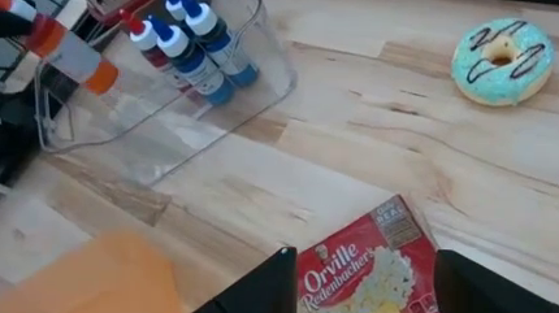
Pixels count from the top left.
Query: Moving forward 14 inches along where it's aimed, does the hand stay short of the packet @ [360, 299]? Answer yes or no.
Result: no
Query: From the gripper's perspective, how far above or below its aim is the packet @ [360, 299], in inches?
Result: 5.5 inches down
